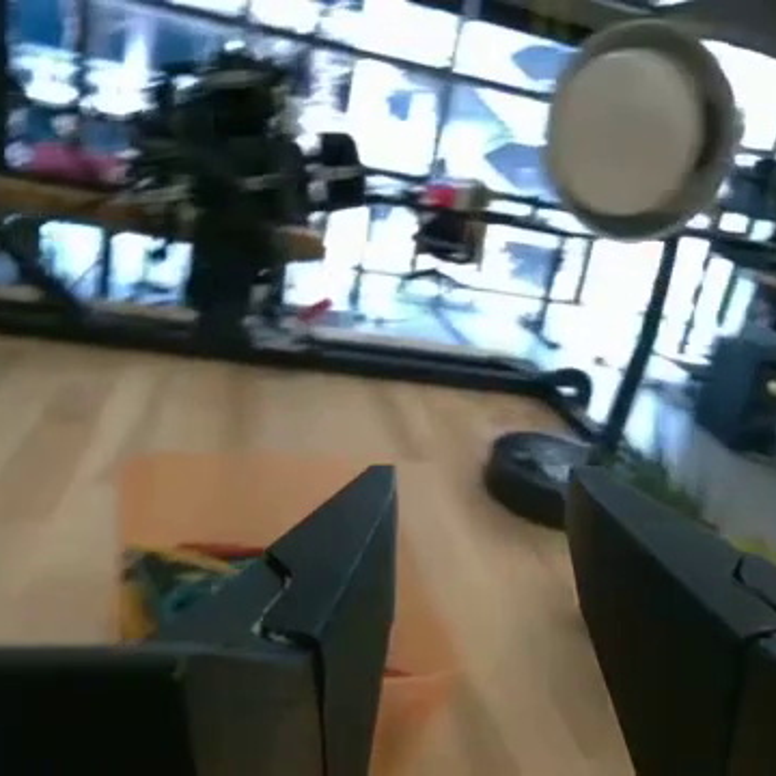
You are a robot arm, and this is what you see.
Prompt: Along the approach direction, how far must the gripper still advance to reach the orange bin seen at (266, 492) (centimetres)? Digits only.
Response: 31.9

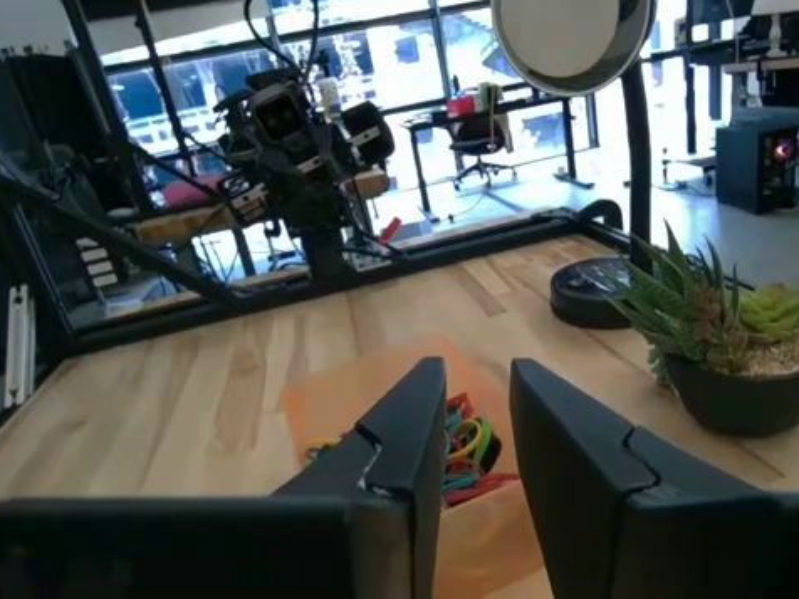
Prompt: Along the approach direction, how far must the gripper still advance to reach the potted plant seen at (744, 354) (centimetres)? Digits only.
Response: 20.1

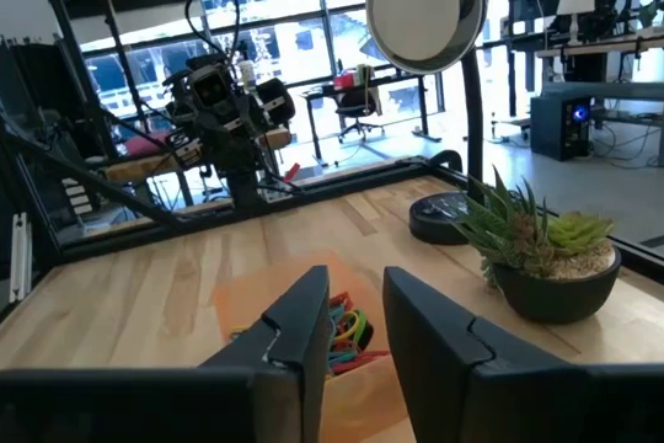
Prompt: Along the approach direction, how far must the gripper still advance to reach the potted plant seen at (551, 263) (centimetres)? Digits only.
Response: 20.1

